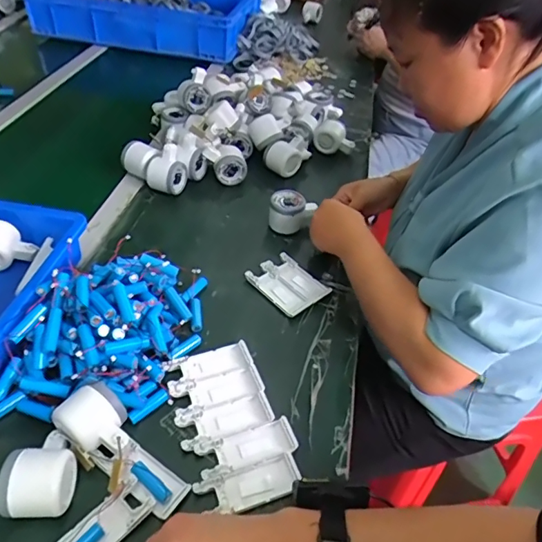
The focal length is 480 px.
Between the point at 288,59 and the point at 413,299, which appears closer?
the point at 413,299

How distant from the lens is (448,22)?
532 millimetres

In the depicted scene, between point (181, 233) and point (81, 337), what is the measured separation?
0.279 meters

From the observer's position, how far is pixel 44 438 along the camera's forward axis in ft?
1.616

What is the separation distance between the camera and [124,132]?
1.027 meters

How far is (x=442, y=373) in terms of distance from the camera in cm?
55.3

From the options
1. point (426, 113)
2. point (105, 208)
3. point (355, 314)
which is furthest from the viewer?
point (105, 208)

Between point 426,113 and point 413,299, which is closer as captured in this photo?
point 413,299

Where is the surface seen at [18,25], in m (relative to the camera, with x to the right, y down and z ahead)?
(-0.892, -0.868, 1.690)

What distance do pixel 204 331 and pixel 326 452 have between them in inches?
8.70

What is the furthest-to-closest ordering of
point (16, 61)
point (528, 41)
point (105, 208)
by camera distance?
1. point (16, 61)
2. point (105, 208)
3. point (528, 41)

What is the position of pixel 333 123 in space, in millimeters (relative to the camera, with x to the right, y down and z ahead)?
(134, -313, 1017)

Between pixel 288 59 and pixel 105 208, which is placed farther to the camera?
pixel 288 59

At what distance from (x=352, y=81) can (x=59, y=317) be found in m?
1.070

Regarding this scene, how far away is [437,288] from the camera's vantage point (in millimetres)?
550

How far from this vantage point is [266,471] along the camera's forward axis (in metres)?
0.498

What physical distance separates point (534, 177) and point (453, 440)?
1.527ft

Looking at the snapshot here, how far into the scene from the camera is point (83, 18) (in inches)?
54.89

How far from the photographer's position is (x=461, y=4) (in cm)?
51.9

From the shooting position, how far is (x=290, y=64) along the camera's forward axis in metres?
1.421

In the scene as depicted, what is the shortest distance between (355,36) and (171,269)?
1145mm

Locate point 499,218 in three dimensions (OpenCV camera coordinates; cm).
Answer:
(24.3, -5.6, 50.7)

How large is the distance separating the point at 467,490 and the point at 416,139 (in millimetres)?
965
